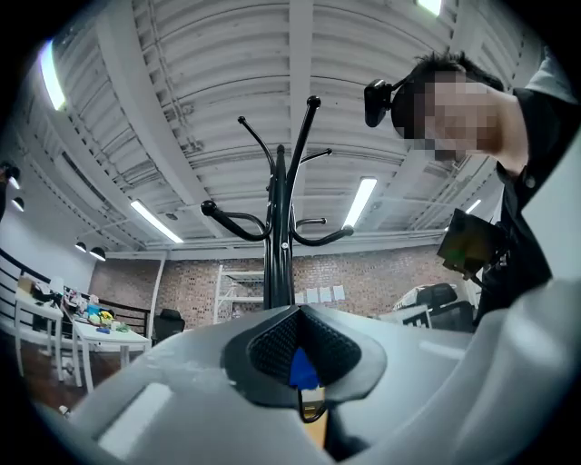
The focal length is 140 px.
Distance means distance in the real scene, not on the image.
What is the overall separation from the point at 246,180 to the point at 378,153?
1978 millimetres

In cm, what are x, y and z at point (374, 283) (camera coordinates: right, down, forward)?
(174.3, 105.0, 273.3)

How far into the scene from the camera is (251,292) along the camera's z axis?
2.58 m

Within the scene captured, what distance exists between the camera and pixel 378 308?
8.126 ft

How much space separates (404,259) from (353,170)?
108.98 inches

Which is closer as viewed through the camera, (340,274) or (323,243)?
(323,243)

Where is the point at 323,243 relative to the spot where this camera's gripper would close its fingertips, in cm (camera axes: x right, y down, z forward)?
(4.0, -4.1, 13.1)

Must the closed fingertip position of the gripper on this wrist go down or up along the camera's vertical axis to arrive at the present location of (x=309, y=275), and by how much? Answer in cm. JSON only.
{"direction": "down", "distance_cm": 77.5}

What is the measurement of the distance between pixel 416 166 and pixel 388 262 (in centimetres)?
230.7

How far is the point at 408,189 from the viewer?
70.24 inches

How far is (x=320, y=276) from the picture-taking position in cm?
284.0

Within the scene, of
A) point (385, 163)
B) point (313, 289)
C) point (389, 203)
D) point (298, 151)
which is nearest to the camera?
point (298, 151)

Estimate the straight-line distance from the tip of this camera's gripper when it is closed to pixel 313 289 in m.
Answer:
2.82

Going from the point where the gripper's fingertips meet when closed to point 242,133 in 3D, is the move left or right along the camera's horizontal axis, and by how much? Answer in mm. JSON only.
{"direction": "left", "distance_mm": 643}

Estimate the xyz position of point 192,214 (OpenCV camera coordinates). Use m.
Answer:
(-2.110, -0.449, 2.346)

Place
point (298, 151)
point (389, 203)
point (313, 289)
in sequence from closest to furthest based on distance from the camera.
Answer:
1. point (298, 151)
2. point (389, 203)
3. point (313, 289)

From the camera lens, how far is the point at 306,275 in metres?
2.85

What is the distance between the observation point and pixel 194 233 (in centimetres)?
294.6

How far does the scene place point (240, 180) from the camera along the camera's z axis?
1.93 meters

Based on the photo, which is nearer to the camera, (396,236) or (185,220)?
(185,220)

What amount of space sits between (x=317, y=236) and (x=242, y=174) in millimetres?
1768

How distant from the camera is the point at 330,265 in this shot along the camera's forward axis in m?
2.96

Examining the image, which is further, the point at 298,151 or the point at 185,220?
the point at 185,220

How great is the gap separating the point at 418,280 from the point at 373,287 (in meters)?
1.40

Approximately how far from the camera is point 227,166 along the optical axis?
1.70 metres

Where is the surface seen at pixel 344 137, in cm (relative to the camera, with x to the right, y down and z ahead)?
(59.6, -123.9, 142.7)

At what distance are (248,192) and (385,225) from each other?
3.26 meters
